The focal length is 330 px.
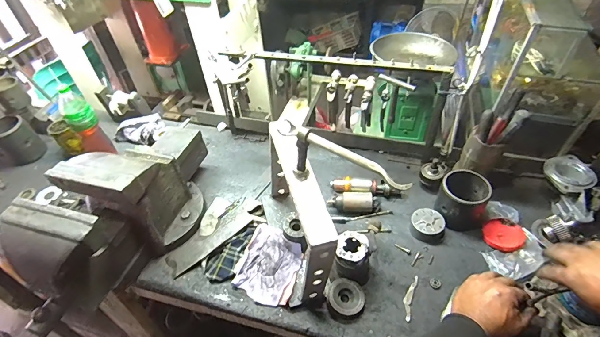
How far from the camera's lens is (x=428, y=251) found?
2.655 feet

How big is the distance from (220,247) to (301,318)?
26.7 cm

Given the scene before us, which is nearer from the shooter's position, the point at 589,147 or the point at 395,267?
the point at 395,267

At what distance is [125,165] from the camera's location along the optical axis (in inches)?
28.50

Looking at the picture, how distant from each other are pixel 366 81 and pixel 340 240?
0.395 meters

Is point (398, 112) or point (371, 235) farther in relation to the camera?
point (398, 112)

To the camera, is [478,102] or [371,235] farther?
[478,102]

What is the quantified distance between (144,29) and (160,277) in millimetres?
977

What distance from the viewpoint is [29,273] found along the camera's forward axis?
59.3 cm

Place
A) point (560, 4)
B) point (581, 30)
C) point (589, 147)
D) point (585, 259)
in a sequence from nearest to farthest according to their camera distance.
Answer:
point (585, 259)
point (581, 30)
point (560, 4)
point (589, 147)

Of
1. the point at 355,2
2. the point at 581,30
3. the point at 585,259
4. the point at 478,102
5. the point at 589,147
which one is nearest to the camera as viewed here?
the point at 585,259

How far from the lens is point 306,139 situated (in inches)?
21.57

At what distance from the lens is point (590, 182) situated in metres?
0.803

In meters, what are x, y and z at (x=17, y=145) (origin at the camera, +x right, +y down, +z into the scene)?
(-0.933, -0.075, 1.100)

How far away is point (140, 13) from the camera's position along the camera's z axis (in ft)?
4.101

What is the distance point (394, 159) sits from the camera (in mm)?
1036

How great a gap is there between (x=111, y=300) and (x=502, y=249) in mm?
1120

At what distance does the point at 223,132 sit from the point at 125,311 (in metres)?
0.663

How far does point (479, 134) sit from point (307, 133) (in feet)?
1.639

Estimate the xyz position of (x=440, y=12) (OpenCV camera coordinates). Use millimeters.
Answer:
(1057, -1174, 2506)

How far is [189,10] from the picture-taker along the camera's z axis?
1.026 m

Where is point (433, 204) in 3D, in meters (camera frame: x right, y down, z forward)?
(0.356, 0.096, 0.888)

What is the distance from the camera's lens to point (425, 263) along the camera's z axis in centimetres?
78.8
